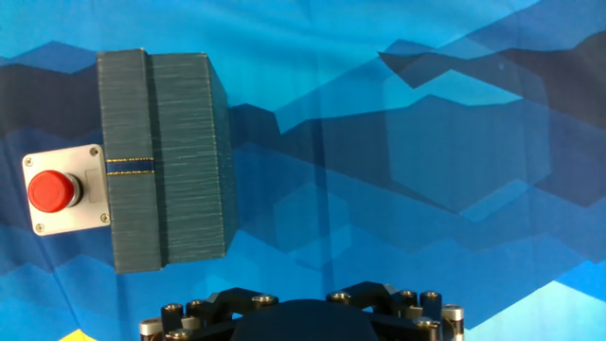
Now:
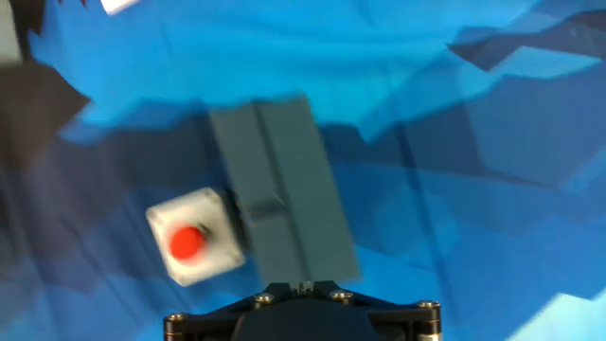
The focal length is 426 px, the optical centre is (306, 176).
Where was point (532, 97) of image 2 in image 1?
[451, 121]
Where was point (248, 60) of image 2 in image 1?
[175, 21]
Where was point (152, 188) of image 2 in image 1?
[42, 135]
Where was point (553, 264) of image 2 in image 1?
[442, 292]
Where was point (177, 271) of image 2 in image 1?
[39, 225]
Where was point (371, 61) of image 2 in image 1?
[302, 51]
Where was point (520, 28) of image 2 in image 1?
[452, 52]
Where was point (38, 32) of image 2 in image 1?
out of view
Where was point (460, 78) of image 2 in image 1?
[386, 89]
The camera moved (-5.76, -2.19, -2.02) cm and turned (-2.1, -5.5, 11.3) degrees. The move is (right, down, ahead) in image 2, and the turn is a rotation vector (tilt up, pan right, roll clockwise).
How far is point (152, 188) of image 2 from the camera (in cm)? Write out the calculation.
Match in image 1: (42, 135)
Lens distortion: small
Corrected for the turn = (42, 135) rotated by (2.1, 5.5, -11.3) degrees = (91, 168)
Parallax in x = 91 - 152 = -61 px
Pixels from centre = 91 - 306 = -215 px
Depth = (focal length * move right - pixels from centre * move ahead) / parallax = (426 * (-5.76) - (-215) * (-2.02)) / (-61) = (-2453.76 - 434.3) / (-61) = -2888.06 / (-61) = 47.3 cm
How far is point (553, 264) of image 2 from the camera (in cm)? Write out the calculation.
Match in image 1: (442, 292)
Lens distortion: small
Corrected for the turn = (442, 292) rotated by (2.1, 5.5, -11.3) degrees = (507, 246)
Parallax in x = 507 - 553 = -46 px
Pixels from centre = 507 - 306 = 201 px
Depth = (focal length * move right - pixels from centre * move ahead) / parallax = (426 * (-5.76) - 201 * (-2.02)) / (-46) = (-2453.76 - (-406.02)) / (-46) = -2047.74 / (-46) = 44.5 cm
